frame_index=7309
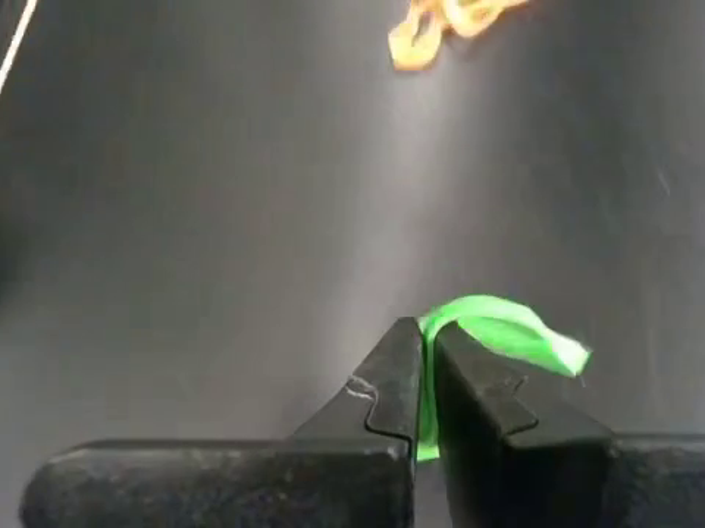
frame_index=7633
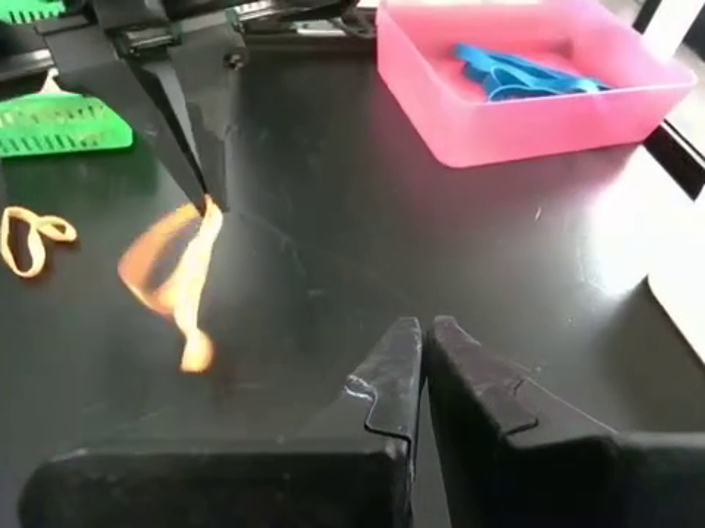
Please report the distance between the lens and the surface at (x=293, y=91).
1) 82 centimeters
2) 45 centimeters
2)
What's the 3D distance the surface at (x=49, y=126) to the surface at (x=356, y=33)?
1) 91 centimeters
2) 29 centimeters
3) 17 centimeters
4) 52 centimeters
2)
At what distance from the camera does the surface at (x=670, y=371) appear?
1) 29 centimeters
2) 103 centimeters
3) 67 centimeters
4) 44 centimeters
1)
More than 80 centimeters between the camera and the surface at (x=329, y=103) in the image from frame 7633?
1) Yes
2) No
2)
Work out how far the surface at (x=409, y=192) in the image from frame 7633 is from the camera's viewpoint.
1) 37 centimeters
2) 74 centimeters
1)
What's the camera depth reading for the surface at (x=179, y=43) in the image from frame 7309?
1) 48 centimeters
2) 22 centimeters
2)
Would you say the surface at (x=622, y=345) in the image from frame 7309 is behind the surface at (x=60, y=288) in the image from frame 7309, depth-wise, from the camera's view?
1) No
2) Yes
1)
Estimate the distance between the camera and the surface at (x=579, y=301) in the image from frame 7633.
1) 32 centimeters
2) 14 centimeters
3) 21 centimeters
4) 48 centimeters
1)
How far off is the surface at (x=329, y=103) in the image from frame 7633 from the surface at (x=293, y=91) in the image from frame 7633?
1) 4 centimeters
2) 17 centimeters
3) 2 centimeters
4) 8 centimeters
1)
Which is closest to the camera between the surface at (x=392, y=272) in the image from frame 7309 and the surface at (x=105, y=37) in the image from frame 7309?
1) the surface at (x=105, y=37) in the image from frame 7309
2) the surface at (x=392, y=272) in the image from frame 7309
2)
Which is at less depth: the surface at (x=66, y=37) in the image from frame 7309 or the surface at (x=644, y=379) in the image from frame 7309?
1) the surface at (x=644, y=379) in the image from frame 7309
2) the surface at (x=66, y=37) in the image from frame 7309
1)
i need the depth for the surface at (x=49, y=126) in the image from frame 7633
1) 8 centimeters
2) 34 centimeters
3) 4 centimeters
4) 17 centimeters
2)
